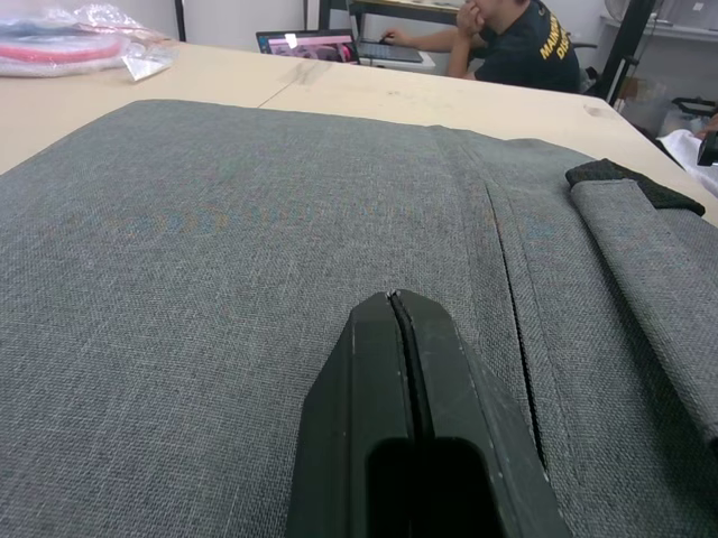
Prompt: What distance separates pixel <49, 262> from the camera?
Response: 11.7 centimeters.

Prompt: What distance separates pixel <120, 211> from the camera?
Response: 14.1 centimeters.

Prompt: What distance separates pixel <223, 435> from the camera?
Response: 8.3 centimeters.

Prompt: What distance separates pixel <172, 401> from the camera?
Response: 8.6 centimeters.

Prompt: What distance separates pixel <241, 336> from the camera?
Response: 10.0 centimeters.

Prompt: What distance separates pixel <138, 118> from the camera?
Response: 22.3 centimeters.

